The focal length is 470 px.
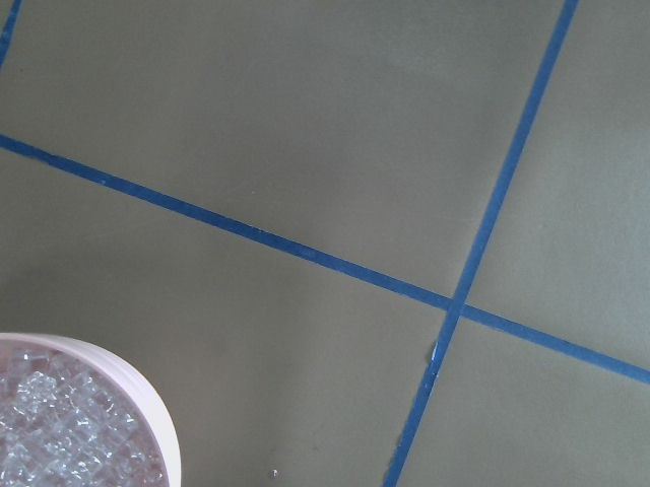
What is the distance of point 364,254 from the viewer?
0.362 m

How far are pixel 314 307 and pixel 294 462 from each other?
120 mm

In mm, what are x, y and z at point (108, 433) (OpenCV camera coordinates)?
(-148, 131, 319)

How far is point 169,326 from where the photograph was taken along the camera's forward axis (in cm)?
36.3

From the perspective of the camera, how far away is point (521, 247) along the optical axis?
0.362 meters

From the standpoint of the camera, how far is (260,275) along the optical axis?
14.29 inches

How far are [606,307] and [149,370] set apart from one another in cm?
35.6

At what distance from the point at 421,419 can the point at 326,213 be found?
0.575 feet

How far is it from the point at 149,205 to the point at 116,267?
5.5cm

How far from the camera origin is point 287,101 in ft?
1.191

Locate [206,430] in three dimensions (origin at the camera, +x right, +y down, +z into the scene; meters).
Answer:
(-0.092, 0.146, 0.363)

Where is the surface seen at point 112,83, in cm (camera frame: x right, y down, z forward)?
(-16.6, -12.3, 36.4)

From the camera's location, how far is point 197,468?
1.191 feet

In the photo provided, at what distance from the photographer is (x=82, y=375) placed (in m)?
0.322

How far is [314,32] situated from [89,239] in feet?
0.776

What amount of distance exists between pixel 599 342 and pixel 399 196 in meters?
0.191

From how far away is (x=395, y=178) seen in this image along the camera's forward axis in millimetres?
362

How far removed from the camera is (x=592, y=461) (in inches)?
14.24
